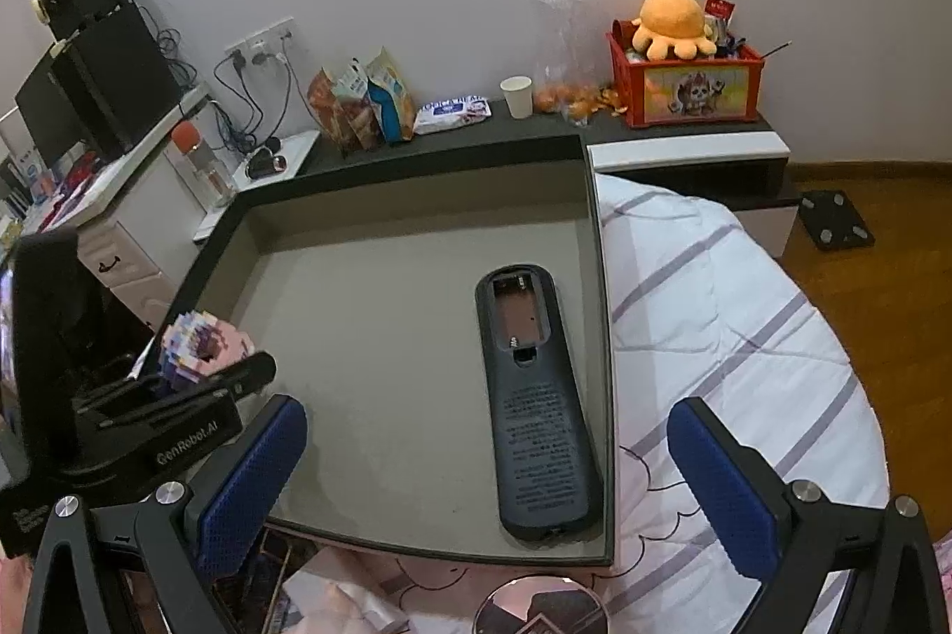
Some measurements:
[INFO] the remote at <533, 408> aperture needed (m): 0.043
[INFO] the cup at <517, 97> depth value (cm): 96.4
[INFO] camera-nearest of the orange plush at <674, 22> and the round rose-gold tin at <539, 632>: round rose-gold tin
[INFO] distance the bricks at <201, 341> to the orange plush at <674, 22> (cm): 94.9
